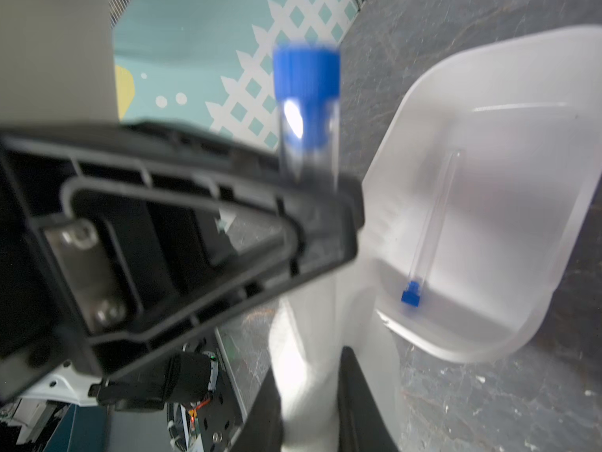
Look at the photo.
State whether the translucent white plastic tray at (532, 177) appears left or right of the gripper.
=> Right, that's it.
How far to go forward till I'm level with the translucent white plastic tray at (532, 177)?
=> Close to 16.4 centimeters.
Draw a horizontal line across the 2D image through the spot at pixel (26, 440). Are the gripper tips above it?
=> Yes.
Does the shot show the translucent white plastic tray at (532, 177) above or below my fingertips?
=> In the shot, the translucent white plastic tray at (532, 177) is above the fingertips.
